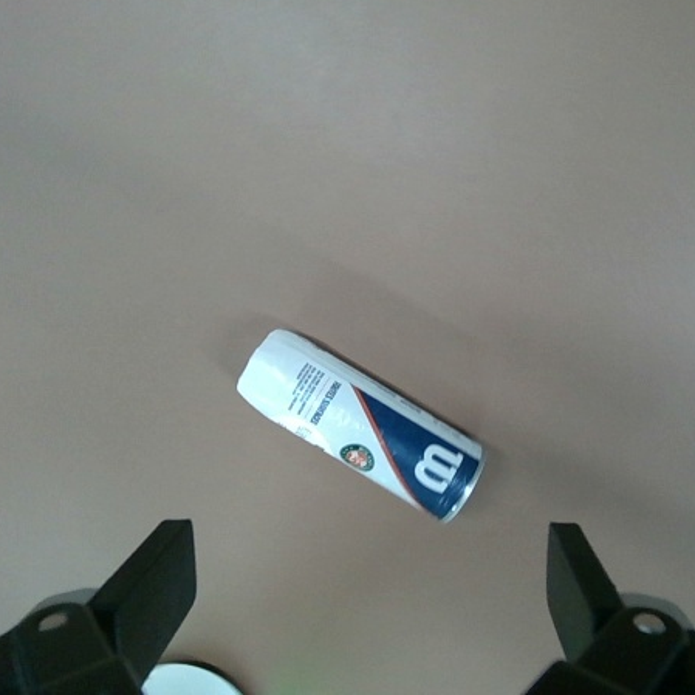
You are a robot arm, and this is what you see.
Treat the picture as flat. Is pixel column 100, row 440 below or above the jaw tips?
above
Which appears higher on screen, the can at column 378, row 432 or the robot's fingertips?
the can at column 378, row 432
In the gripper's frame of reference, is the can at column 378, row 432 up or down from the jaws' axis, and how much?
down by 4.9cm
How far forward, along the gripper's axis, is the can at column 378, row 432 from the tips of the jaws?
31.9cm
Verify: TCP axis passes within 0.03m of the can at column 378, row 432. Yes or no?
no
